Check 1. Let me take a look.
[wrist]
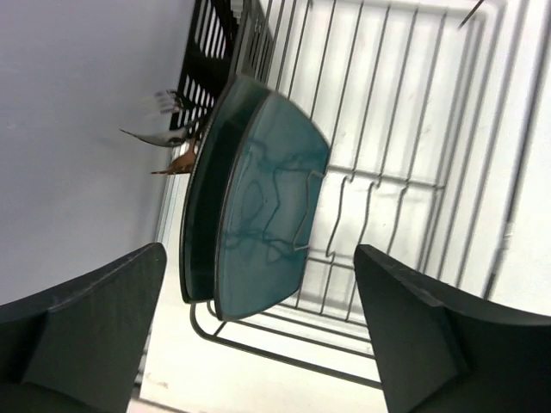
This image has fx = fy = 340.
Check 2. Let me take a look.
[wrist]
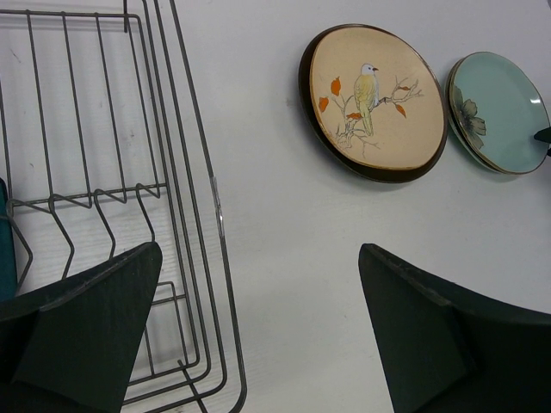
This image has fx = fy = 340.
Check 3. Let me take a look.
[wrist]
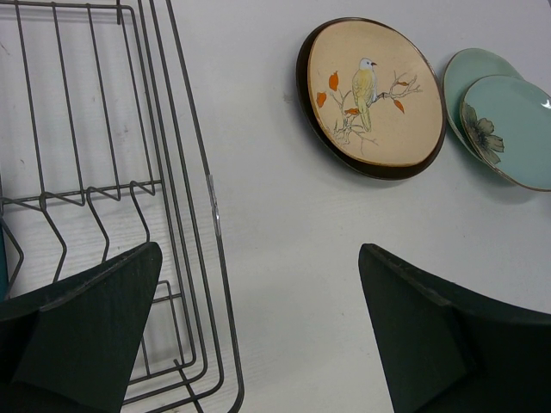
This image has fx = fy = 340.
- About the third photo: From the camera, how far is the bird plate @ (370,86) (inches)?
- about 16.9 inches
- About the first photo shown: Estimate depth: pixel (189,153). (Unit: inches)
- about 11.4 inches
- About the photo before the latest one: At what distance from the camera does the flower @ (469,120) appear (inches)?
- about 19.1 inches
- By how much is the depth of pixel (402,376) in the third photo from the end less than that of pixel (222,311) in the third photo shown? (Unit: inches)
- 9.4 inches
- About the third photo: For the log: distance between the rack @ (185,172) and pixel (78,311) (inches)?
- about 10.7 inches
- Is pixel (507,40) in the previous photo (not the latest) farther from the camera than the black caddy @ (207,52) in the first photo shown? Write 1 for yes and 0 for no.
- 1
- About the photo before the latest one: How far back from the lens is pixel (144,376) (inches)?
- about 12.0 inches
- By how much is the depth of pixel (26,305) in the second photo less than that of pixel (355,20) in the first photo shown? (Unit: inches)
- 12.4 inches
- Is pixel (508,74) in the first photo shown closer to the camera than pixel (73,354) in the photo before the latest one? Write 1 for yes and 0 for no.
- 0
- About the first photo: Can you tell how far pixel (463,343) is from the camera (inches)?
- about 2.6 inches
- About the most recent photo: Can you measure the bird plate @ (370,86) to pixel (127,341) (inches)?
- about 16.3 inches
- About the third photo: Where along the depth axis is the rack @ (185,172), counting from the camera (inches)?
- about 13.7 inches
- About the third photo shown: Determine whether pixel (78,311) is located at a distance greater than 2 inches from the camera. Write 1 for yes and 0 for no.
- 1
